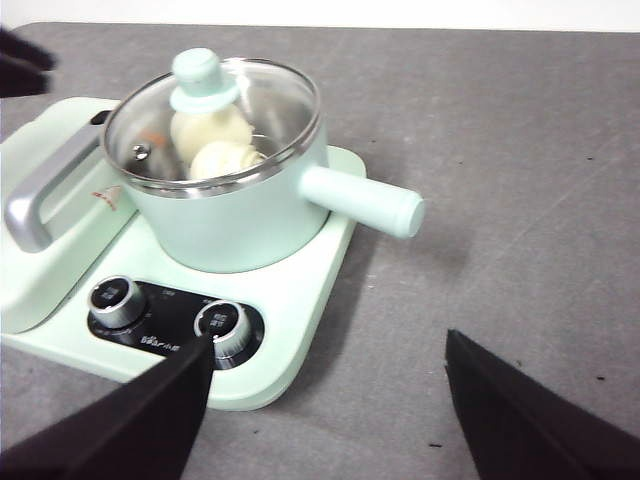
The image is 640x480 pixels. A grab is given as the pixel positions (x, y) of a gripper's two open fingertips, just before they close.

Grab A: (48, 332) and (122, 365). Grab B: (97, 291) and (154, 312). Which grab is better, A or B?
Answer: B

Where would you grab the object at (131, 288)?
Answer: [[97, 276], [141, 344]]

